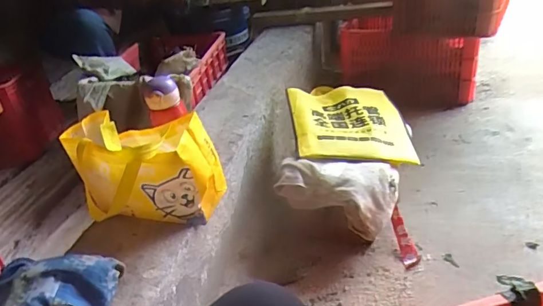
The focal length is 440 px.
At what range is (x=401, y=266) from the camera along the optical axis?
3.238ft

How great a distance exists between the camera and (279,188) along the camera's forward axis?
1.037 m

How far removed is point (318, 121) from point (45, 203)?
920 millimetres

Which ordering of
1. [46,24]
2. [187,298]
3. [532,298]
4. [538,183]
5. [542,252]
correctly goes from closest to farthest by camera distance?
[532,298] < [187,298] < [542,252] < [538,183] < [46,24]

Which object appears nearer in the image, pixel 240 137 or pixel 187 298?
pixel 187 298

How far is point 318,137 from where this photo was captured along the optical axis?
3.511 feet

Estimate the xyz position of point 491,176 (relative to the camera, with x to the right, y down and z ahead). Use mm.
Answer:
(635, 67, 1267)

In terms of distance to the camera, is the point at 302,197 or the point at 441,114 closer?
the point at 302,197

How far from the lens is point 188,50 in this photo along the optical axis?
132.1 cm

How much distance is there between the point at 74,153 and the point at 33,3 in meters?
0.910

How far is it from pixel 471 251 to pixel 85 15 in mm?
1344

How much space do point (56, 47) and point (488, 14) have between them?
1.428 metres

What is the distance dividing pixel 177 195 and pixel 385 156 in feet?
1.745

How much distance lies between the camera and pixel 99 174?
31.13 inches

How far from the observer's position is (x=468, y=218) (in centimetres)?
111.1

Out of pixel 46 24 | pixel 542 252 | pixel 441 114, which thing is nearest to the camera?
pixel 542 252

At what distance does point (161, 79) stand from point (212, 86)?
534mm

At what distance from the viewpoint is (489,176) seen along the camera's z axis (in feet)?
4.163

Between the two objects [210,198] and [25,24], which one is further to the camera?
[25,24]

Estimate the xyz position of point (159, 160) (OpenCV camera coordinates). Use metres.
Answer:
(-0.188, 0.013, 0.740)

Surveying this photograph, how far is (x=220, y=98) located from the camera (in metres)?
1.278

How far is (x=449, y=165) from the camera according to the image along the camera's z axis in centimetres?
130.7

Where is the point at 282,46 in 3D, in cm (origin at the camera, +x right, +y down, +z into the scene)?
(3.9, -38.9, 160.0)
